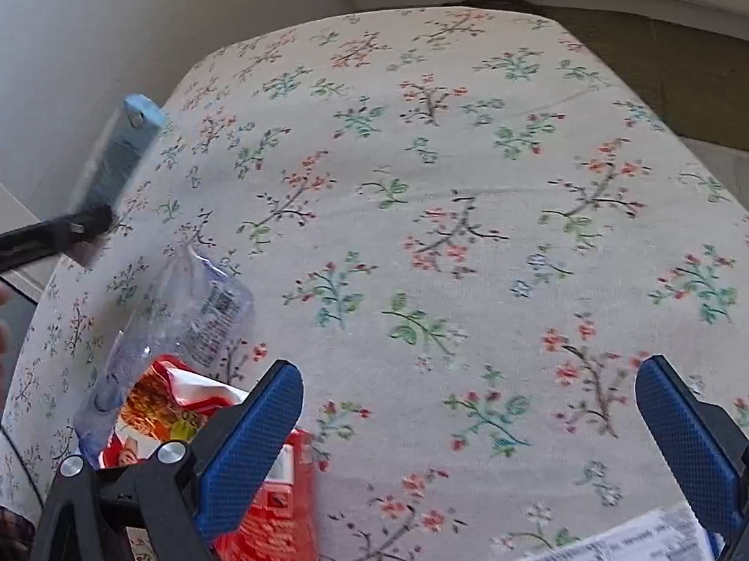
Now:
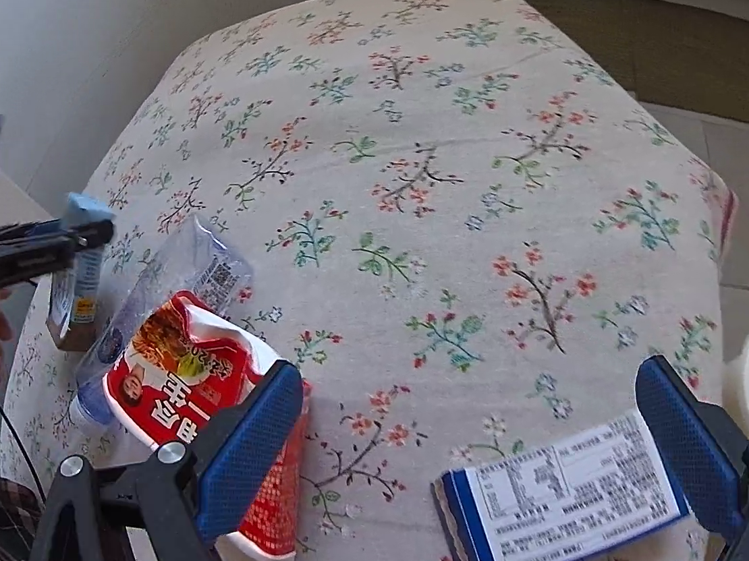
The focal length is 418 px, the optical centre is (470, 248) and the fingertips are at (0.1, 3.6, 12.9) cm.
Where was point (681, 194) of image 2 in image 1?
[738, 259]
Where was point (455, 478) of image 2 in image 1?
out of view
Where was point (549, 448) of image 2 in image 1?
[599, 543]
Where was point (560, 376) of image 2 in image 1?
[611, 463]
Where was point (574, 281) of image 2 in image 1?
[628, 359]
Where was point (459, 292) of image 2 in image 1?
[503, 368]
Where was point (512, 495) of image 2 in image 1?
out of view
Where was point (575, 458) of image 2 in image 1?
[626, 552]
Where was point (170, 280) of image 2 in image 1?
[172, 319]
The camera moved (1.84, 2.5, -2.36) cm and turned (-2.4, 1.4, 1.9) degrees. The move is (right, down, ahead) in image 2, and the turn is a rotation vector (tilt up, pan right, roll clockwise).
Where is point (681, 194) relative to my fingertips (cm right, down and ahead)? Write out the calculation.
In image 1: (738, 259)
Lens distortion: too large to triangulate
Depth: about 22.5 cm
Right of the camera: about 12.6 cm
Down from the camera: about -3.2 cm
From the fingertips = (right, down, depth) - fingertips = (12.6, -3.2, 22.5) - (0.1, 3.6, 12.9) = (12.5, -6.8, 9.6) cm
Would the fingertips close on that exact spot? no
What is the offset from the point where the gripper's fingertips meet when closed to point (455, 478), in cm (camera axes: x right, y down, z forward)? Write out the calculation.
In image 1: out of view, so can't triangulate
Depth: about 15.5 cm
Right of the camera: about -0.6 cm
Down from the camera: about 9.6 cm
From the fingertips = (right, down, depth) - fingertips = (-0.6, 9.6, 15.5) - (0.1, 3.6, 12.9) = (-0.7, 6.0, 2.6) cm
Would the fingertips close on that exact spot? no
